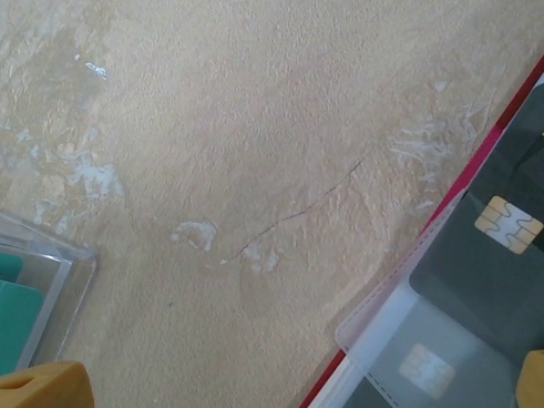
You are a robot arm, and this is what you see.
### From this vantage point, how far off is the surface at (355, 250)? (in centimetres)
Depth: 11.6 cm.

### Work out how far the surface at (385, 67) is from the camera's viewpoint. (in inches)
About 5.0 in from the camera.

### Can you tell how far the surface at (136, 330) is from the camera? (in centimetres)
Roughly 13.2 cm.

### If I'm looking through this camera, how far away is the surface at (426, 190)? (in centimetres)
11.3 cm from the camera.

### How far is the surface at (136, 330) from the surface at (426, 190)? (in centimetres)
It comes to 9.4 cm.

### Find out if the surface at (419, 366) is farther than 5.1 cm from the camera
Yes

